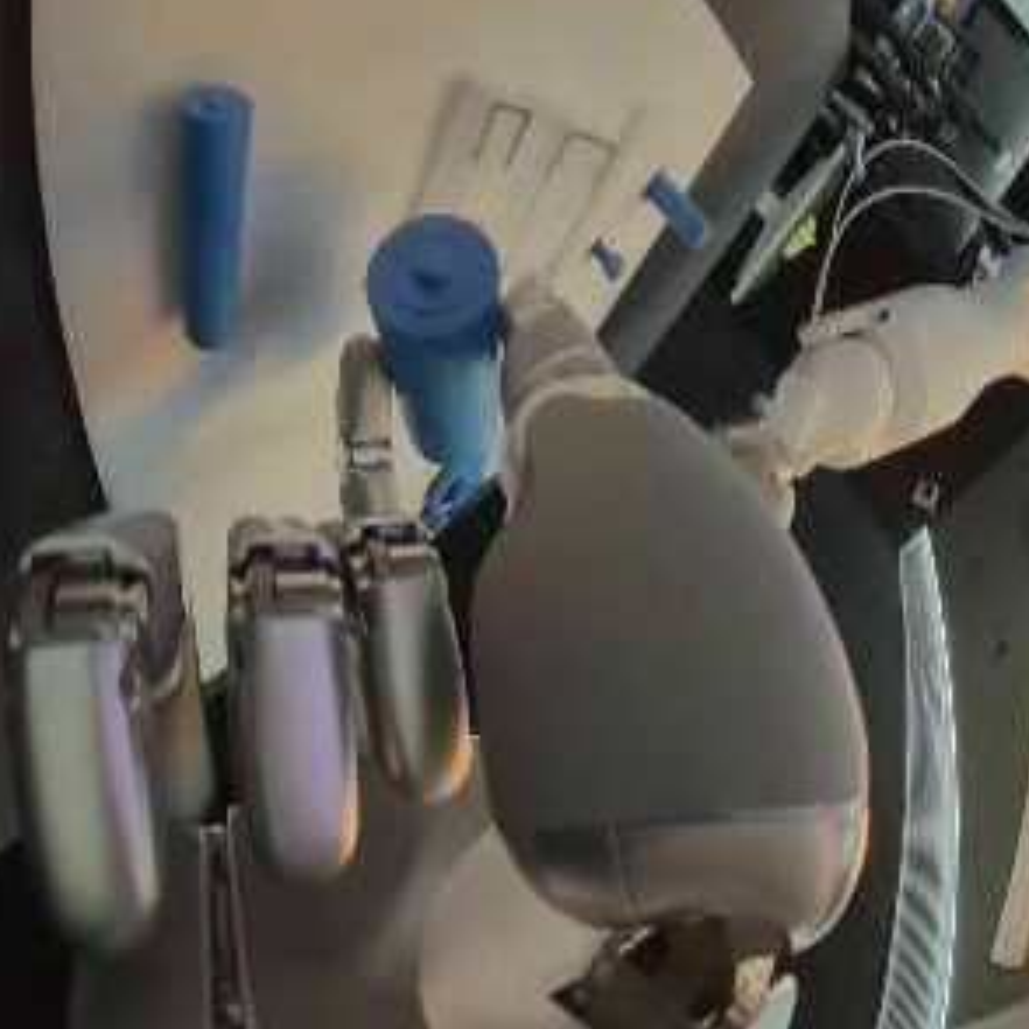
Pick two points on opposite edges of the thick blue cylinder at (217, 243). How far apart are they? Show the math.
True size ≈ 4.9 cm
Endpoints: (217, 85), (217, 348)
Size in the image = 348 - 85 = 263 px
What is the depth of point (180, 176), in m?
0.086
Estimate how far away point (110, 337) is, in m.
0.097
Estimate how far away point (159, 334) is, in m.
0.108
